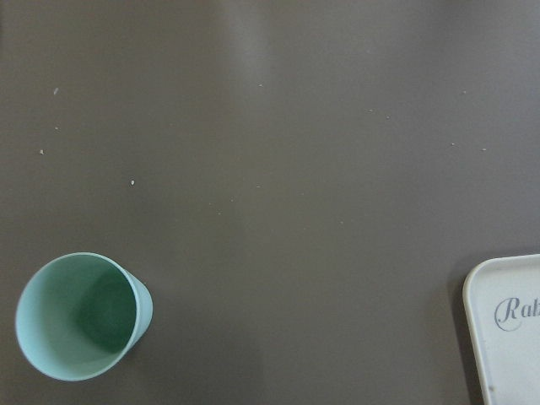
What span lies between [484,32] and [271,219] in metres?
0.30

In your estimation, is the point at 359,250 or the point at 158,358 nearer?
the point at 158,358

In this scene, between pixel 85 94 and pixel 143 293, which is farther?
pixel 85 94

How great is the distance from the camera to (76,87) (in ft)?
1.20

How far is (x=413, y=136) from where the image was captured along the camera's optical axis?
37.9 centimetres

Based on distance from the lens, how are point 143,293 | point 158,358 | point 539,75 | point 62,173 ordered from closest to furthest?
point 143,293 → point 158,358 → point 62,173 → point 539,75

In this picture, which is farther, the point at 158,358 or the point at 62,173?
the point at 62,173

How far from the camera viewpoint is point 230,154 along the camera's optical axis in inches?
14.23

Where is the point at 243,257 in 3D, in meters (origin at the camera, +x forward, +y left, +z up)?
(0.341, 0.023, -0.046)

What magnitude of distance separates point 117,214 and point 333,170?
0.20 meters

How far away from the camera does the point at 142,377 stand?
314 mm

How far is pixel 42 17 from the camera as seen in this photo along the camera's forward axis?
38.0 centimetres

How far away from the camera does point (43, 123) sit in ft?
1.17

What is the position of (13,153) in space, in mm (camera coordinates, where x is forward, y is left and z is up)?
(347, 228, 45)

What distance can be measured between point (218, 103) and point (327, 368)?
0.26m

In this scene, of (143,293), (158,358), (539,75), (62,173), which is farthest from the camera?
(539,75)

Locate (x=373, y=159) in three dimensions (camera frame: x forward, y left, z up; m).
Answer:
(0.370, -0.097, 0.042)

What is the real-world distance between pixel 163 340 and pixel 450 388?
242 mm

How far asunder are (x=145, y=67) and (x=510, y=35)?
1.243 ft

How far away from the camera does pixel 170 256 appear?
0.34 meters

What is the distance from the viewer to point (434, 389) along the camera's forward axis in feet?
1.07

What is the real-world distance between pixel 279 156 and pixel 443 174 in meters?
0.16

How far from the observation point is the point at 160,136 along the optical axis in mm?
361
